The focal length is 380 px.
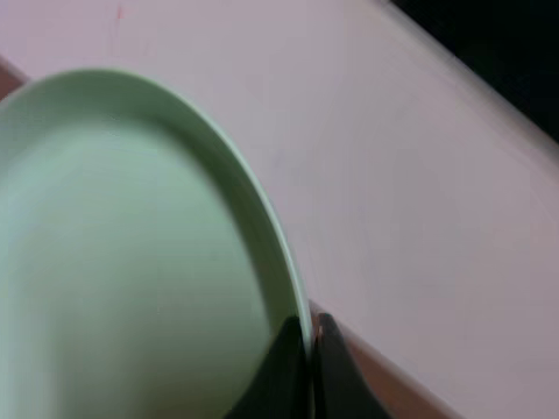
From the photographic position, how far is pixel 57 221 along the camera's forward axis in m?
0.144

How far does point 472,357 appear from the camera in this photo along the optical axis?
519 mm

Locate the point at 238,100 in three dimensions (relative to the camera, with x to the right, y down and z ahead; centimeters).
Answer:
(-5.5, -14.5, 50.8)

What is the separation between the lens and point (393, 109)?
18.94 inches

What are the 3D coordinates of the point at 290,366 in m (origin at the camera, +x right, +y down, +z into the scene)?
(0.002, 0.028, 0.068)

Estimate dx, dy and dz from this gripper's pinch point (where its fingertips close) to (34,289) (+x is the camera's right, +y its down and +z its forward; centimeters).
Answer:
(-10.0, -0.4, 5.5)

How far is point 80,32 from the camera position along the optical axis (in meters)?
0.536

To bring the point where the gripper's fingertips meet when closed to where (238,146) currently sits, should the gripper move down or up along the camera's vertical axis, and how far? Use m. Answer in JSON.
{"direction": "up", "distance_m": 0.121}

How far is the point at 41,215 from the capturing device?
147mm

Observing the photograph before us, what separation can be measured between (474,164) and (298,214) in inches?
9.50

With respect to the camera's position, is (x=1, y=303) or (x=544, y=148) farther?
(x=544, y=148)

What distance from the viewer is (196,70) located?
0.511 m

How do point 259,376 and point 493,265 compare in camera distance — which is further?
point 493,265

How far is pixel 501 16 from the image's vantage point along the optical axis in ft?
1.471

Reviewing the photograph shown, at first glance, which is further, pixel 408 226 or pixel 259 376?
pixel 408 226

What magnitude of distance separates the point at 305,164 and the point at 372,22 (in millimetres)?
200

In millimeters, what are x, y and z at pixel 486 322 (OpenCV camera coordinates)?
(284, 156, 501)

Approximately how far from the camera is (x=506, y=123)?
18.55 inches

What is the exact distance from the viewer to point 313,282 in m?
0.549

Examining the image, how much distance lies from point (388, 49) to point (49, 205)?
44.8cm

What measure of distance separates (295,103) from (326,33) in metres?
0.097

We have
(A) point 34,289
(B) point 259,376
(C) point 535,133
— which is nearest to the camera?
(B) point 259,376

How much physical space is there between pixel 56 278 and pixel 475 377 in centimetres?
57.1

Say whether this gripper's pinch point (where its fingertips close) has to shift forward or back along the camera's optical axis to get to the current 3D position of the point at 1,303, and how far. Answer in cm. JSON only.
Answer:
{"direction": "forward", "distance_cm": 6.0}

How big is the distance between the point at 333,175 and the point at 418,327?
25.0 cm

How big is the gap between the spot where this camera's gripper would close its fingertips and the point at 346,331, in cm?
49.5

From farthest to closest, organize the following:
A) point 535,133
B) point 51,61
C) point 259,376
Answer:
point 51,61, point 535,133, point 259,376
